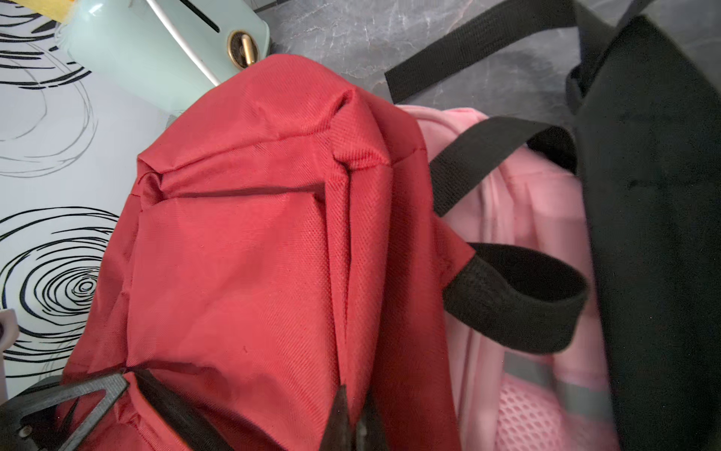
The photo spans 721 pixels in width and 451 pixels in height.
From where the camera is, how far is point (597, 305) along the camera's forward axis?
9.7cm

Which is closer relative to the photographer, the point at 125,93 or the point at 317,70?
the point at 317,70

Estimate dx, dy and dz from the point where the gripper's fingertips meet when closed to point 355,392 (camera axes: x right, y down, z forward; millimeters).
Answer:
(0, -4, -19)

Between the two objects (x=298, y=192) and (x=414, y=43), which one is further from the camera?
(x=414, y=43)

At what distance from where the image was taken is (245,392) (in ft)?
0.491

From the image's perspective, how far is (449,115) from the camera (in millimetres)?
138

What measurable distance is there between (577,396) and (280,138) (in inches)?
6.60

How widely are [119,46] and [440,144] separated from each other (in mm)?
322

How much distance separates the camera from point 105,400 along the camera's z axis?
0.216 meters

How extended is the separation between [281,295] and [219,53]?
11.13 inches

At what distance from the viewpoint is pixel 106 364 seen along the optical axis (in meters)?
0.221

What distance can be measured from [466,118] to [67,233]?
0.717 meters

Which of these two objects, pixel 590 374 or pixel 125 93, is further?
pixel 125 93

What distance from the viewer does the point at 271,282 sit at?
0.439ft

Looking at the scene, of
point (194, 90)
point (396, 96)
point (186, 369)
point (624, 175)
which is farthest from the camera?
point (194, 90)

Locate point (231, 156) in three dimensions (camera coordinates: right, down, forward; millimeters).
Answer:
(-81, -43, 166)

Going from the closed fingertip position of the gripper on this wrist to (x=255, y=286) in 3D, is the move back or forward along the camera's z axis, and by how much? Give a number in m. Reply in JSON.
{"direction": "forward", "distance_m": 0.046}

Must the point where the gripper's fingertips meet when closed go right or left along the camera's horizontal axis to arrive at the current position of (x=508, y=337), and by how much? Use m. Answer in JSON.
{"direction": "right", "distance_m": 0.061}

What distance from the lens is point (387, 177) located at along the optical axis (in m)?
0.096

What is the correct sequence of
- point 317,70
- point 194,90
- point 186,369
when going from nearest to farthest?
point 317,70 → point 186,369 → point 194,90

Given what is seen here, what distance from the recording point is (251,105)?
0.144m

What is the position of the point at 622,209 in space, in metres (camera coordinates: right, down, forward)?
(0.098, -0.006, 0.092)

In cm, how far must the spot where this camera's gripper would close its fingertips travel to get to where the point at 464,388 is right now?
5.4

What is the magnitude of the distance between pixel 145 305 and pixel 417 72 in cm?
29.0

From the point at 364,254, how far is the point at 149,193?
231 mm

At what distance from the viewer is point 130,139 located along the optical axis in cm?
52.6

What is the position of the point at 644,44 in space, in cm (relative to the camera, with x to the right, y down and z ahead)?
(11.3, -6.6, 9.8)
